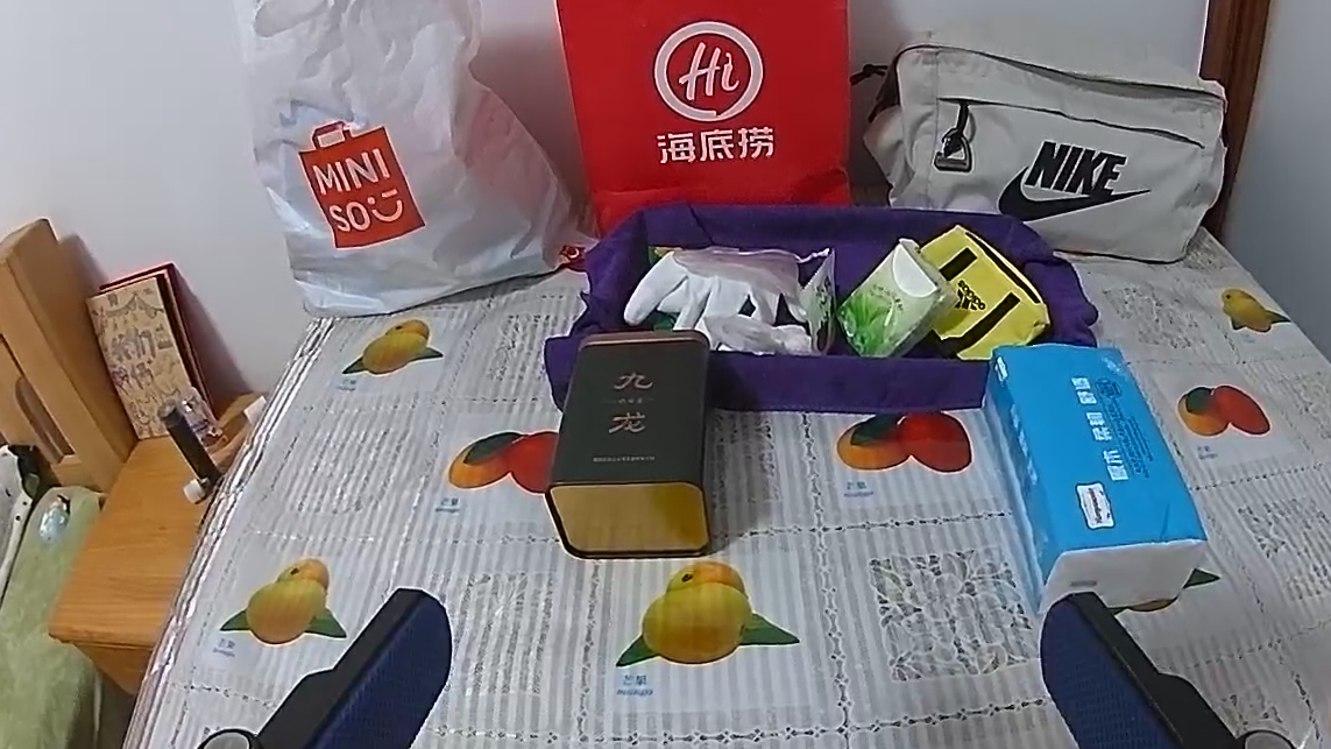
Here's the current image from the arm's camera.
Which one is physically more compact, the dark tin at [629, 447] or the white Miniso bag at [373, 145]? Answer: dark tin
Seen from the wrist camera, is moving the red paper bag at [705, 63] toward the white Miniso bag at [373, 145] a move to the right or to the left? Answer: left
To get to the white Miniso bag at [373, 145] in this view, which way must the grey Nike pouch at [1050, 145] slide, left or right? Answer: left
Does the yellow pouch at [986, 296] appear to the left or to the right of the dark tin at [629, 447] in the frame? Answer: right
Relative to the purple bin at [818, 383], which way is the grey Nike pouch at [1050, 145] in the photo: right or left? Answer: right
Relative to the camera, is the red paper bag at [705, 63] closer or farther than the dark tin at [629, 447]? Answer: farther
